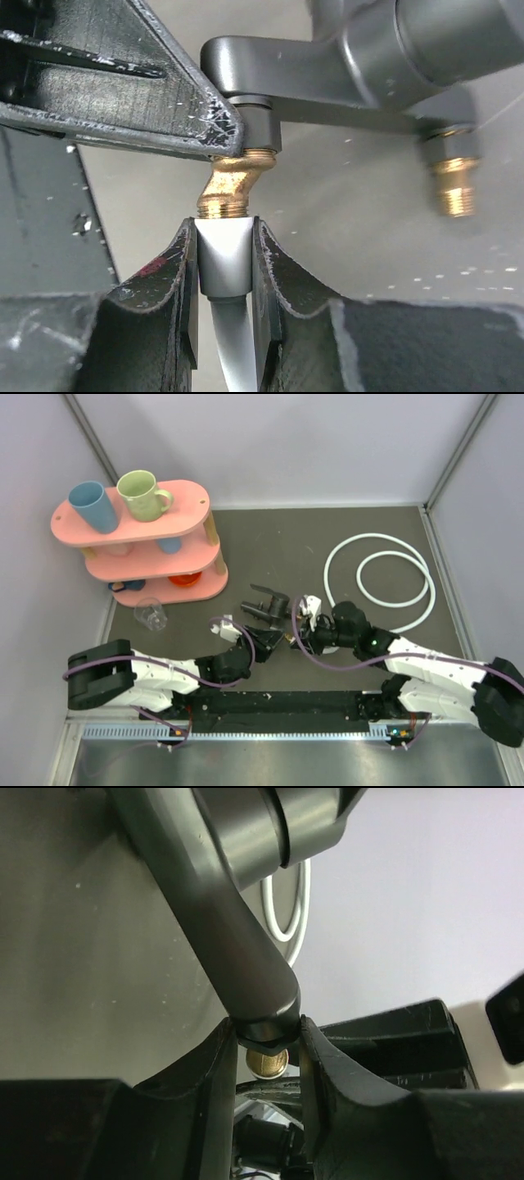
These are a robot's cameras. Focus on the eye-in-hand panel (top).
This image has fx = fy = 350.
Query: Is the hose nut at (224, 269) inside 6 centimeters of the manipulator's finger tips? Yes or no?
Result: Yes
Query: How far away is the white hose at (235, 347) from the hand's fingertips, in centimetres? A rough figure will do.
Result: I'd put it at 5 centimeters.
